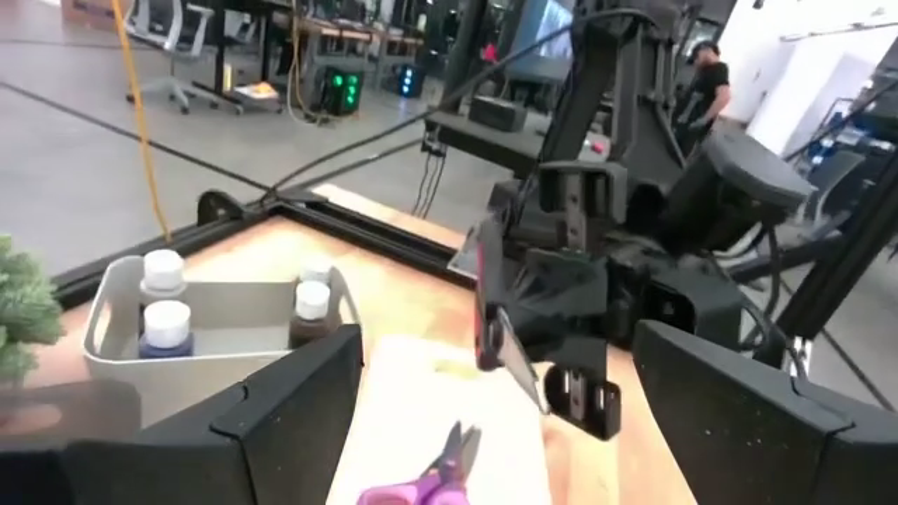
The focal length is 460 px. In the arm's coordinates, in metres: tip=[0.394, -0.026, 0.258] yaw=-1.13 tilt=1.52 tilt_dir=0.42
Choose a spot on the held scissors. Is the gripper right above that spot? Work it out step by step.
Held scissors: pixel (490, 316)
Spot straight below the gripper: below the image
Gap right in the image: about 0.031 m
Gap up in the image: about 0.129 m
Image right, in the arm's axes = (cos(yaw), sin(yaw)) = (cos(-1.13), sin(-1.13)) = (0.427, -0.904)
Image up, in the arm's axes = (-sin(yaw), cos(yaw)) = (0.904, 0.427)
Move = gap right * image right + gap up * image up = 0.031 * (0.427, -0.904) + 0.129 * (0.904, 0.427) = (0.130, 0.027) m
Goal = tip + move = (0.394, -0.026) + (0.130, 0.027) = (0.524, 0.001) m
Length of the move = sqrt(0.130^2 + 0.027^2) = 0.133 m
Lined up (within 0.02 m)? 0.133 >= 0.02, so no
